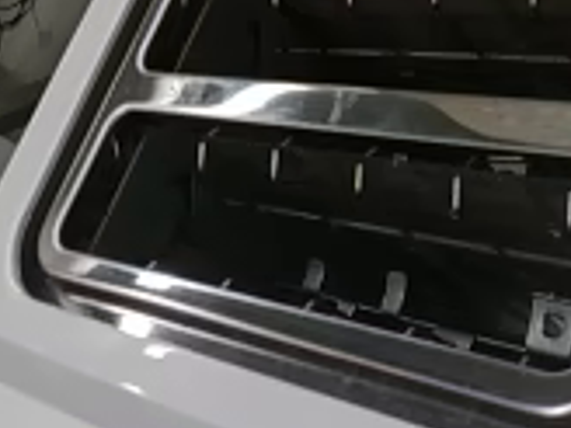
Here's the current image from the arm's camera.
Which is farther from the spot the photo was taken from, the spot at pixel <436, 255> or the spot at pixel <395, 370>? the spot at pixel <436, 255>
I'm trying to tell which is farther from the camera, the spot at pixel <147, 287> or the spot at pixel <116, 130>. the spot at pixel <116, 130>
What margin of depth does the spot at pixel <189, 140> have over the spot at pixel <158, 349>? 0.040 meters
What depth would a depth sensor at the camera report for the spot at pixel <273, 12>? 0.276 meters
